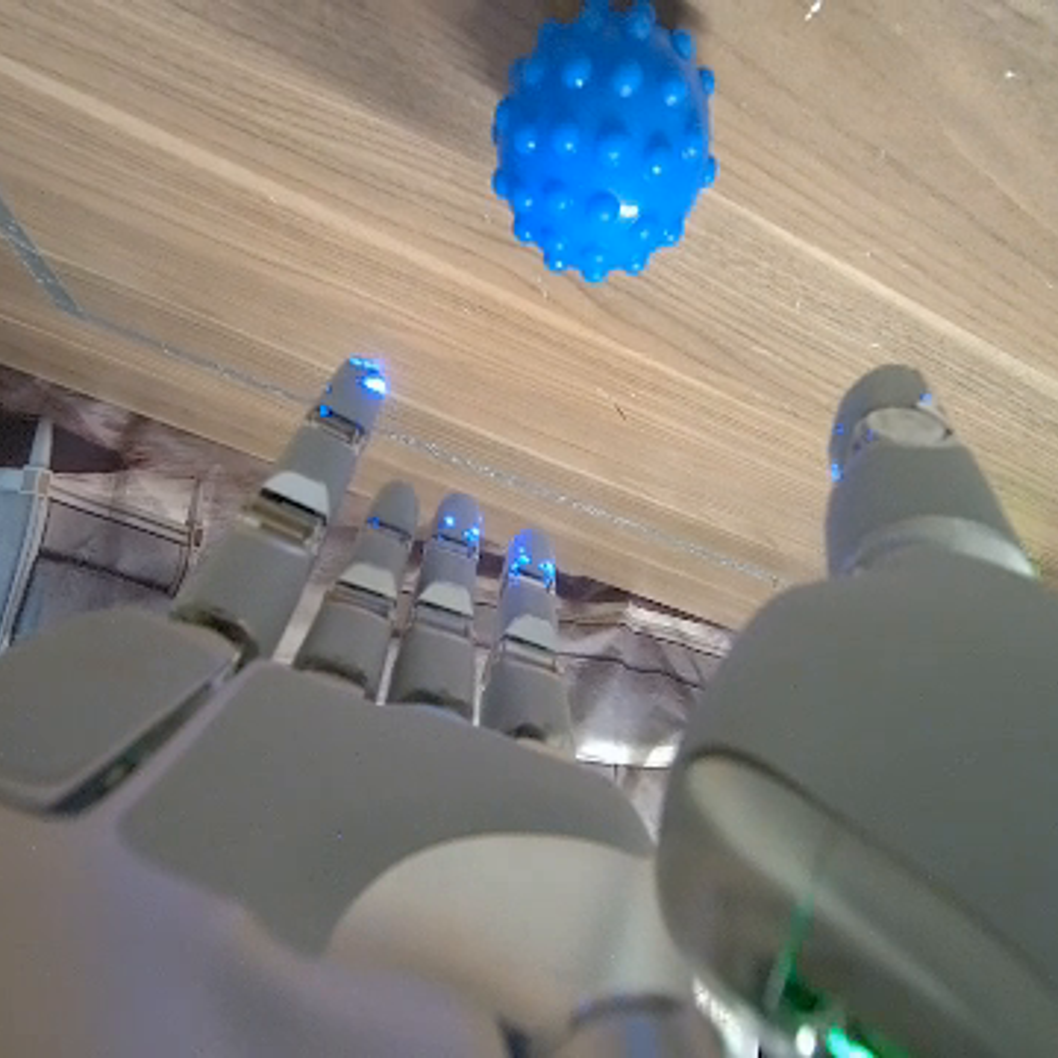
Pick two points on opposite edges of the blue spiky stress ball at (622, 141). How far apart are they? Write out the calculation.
Actual size ≈ 5.4 cm
Edge pixels: (495, 141), (709, 141)
Size in pixels = 709 - 495 = 214 px
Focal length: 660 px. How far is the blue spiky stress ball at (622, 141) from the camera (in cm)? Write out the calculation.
Depth = focal length · actual size / size in pixels = 660 · 5.4 / 214 = 16.7 cm
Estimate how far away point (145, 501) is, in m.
0.73
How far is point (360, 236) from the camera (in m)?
0.31
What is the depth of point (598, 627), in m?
0.86
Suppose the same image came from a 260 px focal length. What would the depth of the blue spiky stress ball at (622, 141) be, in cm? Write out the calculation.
Depth = focal length · actual size / size in pixels = 260 · 5.4 / 214 = 6.6 cm
